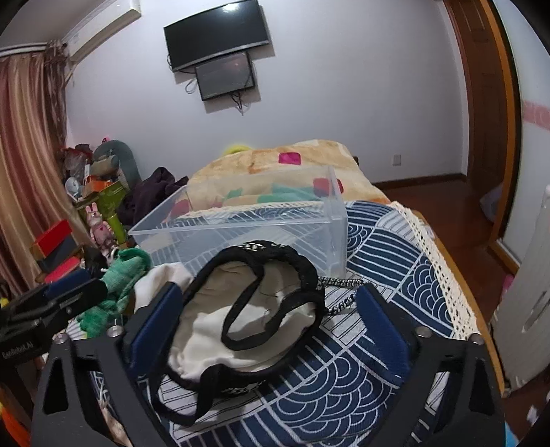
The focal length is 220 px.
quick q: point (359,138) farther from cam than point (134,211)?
yes
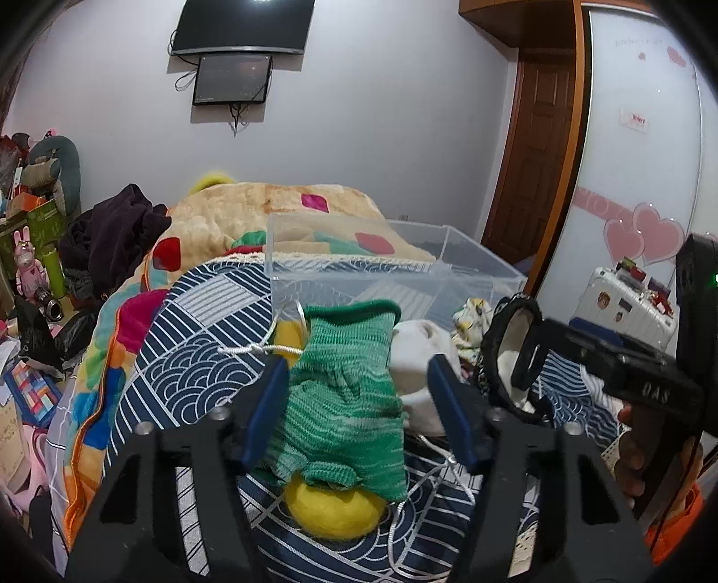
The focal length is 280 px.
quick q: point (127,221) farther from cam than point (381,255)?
yes
